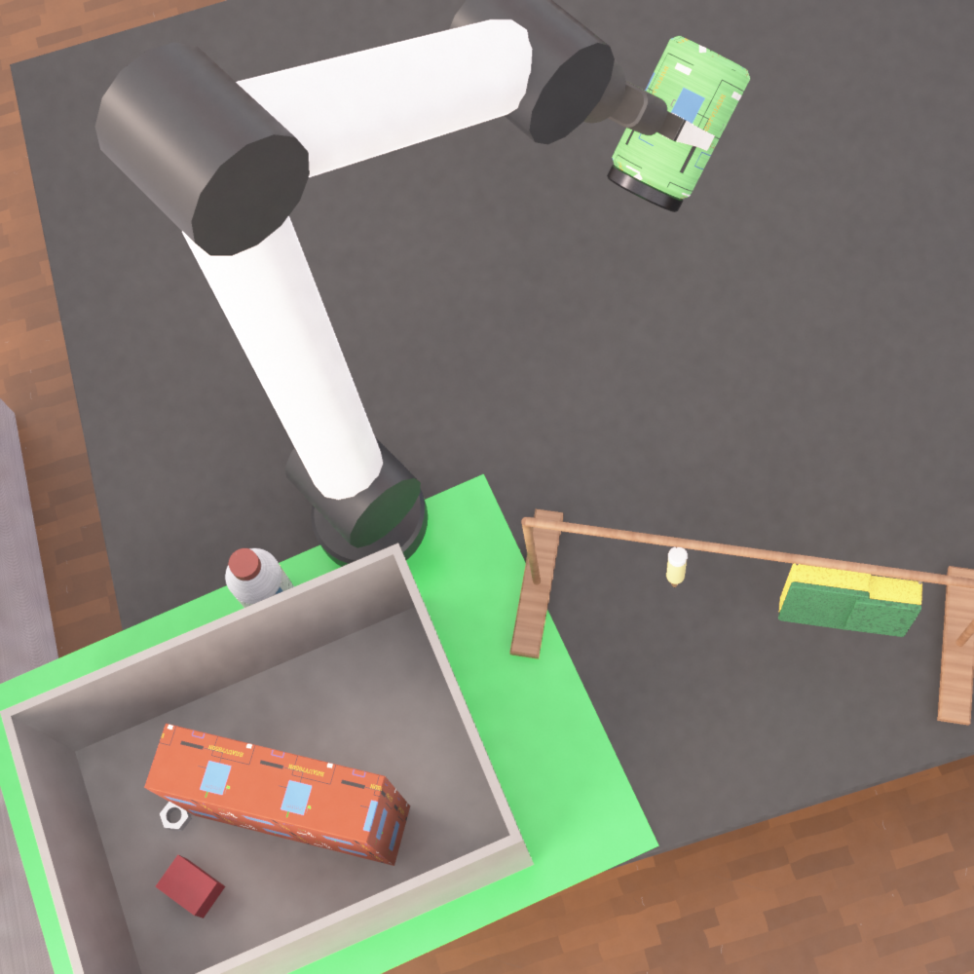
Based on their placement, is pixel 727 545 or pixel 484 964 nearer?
pixel 727 545

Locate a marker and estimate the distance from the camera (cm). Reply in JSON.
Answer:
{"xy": [676, 566], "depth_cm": 130.8}

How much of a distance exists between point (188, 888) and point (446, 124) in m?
0.778

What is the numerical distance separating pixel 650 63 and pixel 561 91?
66.9 centimetres

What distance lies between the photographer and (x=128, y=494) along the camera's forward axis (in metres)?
1.572

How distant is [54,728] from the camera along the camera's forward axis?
1381 mm

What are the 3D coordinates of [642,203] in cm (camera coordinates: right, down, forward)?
(18.1, -33.2, 165.3)

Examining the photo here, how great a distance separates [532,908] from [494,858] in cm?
99.6

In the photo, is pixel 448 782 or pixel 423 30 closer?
pixel 448 782

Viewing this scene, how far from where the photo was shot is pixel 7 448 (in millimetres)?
2487

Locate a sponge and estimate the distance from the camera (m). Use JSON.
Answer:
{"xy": [821, 595], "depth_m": 1.291}

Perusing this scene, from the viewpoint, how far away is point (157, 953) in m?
1.382

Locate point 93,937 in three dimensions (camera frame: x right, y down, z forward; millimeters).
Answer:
(-356, 408, 1282)

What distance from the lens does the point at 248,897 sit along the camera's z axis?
54.87 inches

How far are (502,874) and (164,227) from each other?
0.863 meters

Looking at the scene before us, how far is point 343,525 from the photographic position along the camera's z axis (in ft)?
4.534

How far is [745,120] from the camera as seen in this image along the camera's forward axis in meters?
1.683

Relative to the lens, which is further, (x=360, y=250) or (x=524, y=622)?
(x=360, y=250)

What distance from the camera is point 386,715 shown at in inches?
57.07
